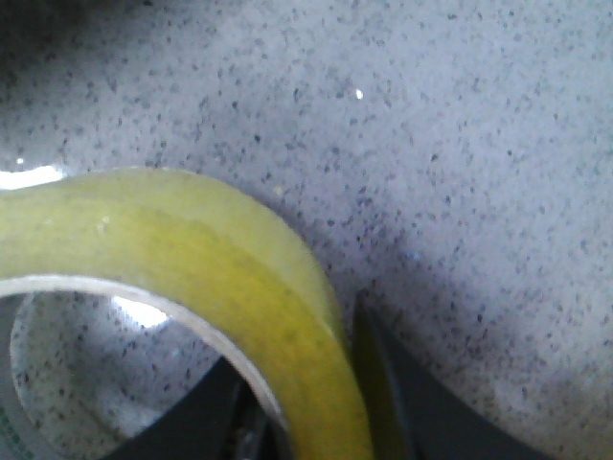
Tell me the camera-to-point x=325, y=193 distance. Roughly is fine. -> 17 cm
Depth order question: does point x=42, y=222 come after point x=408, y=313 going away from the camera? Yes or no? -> No
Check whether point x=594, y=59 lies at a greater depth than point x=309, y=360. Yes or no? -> Yes
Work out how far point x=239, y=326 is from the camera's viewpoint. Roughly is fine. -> 8 cm
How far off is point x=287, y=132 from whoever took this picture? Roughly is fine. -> 17 cm
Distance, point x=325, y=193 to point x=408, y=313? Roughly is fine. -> 5 cm
